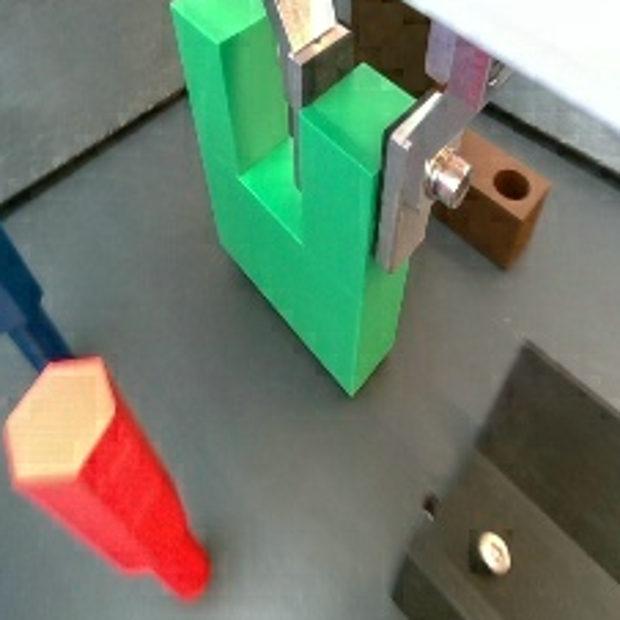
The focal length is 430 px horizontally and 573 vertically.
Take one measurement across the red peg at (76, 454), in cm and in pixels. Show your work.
Real size ≈ 5.7 cm
Edge pixels: (35, 386), (146, 572)
Apparent size = √((146 − 35)² + (572 − 386)²) = 217 px
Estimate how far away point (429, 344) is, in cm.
21.6
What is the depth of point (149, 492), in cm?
10.8
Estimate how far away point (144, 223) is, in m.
0.261
